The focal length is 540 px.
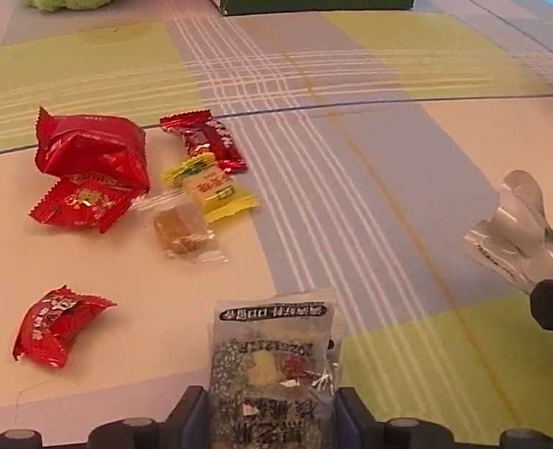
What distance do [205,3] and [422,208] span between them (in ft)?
1.087

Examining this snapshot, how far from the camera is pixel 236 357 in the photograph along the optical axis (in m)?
0.157

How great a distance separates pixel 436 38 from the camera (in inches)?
18.56

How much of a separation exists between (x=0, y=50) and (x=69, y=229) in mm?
260

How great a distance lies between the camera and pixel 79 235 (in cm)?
25.1

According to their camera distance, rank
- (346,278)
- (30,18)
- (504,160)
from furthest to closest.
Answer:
(30,18) → (504,160) → (346,278)

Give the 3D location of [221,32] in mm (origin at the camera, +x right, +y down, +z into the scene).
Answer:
(-46, -162, 437)

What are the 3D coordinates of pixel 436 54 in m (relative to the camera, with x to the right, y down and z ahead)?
(0.137, -0.148, 0.439)

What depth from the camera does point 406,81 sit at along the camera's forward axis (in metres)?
0.393

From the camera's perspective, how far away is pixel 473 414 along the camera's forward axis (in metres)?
0.193

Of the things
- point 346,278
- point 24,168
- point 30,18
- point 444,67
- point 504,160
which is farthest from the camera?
point 30,18

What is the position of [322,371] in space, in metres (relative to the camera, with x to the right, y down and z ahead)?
(0.013, 0.042, 0.152)

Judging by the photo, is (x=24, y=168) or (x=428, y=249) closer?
(x=428, y=249)

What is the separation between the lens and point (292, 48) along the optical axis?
0.420 metres

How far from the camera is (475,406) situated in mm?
196

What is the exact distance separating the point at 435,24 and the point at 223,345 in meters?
0.448

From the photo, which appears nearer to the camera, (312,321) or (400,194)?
(312,321)

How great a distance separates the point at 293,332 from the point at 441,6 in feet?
1.680

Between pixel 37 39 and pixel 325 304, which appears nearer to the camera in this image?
pixel 325 304

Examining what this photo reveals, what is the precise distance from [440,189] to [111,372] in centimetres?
20.2

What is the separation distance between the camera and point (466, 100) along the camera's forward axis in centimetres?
38.5

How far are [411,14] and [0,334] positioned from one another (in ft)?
1.574

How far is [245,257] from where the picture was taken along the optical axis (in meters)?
0.249
